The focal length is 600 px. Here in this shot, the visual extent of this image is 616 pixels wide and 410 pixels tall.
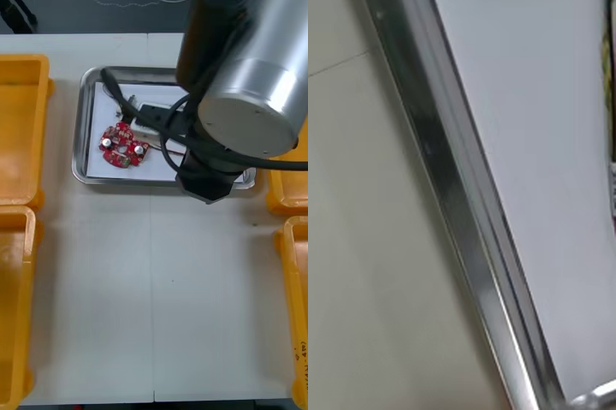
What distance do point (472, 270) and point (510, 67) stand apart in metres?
0.084

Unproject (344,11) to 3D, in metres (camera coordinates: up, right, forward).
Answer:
(0.073, -0.045, 0.223)

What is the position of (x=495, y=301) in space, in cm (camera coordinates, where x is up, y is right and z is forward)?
(-4.2, 1.4, 26.3)

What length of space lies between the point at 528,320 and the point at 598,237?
48mm

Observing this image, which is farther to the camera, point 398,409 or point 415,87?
point 398,409

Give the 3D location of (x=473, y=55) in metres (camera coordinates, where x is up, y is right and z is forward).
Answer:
(0.058, 0.004, 0.234)

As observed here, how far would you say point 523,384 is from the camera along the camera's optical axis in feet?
0.903

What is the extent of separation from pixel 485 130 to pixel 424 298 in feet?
0.250

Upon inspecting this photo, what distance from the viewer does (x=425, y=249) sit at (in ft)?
0.831

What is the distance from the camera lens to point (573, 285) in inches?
10.48

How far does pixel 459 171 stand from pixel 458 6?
63mm

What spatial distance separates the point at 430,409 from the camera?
0.274 metres

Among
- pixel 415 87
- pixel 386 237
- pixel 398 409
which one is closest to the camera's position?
pixel 415 87

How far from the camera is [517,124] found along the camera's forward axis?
0.244 m

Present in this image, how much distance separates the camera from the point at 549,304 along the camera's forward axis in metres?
0.267

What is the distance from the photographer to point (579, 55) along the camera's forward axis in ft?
0.791

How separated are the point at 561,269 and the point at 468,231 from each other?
48 mm

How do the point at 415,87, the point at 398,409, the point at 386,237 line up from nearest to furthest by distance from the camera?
the point at 415,87 → the point at 386,237 → the point at 398,409

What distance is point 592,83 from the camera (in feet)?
0.803

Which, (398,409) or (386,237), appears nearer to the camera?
(386,237)

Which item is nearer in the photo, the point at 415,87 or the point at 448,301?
the point at 415,87

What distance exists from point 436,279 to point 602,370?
0.089 metres

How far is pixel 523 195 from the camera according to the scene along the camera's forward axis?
0.828ft
